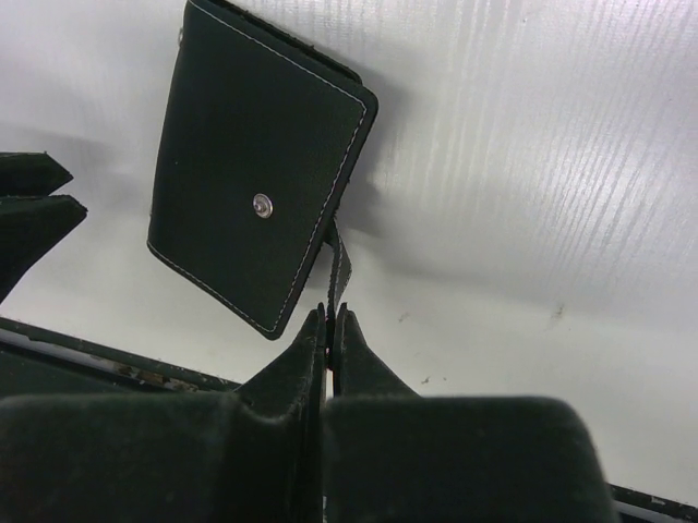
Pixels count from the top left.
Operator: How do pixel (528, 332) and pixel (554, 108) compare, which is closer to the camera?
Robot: Pixel (554, 108)
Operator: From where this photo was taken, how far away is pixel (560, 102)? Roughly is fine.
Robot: 5 inches
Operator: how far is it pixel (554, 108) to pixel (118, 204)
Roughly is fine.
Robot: 7 inches
